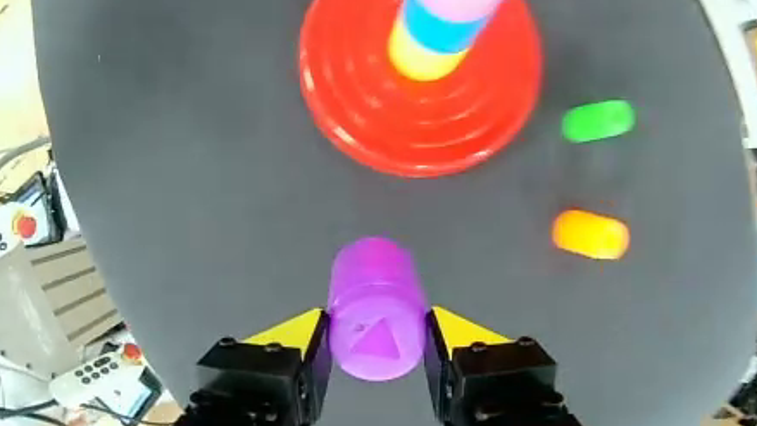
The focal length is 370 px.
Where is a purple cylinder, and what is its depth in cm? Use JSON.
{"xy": [378, 300], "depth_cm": 10.1}
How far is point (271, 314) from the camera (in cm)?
25.9
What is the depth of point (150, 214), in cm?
24.9
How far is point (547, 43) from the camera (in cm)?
25.9
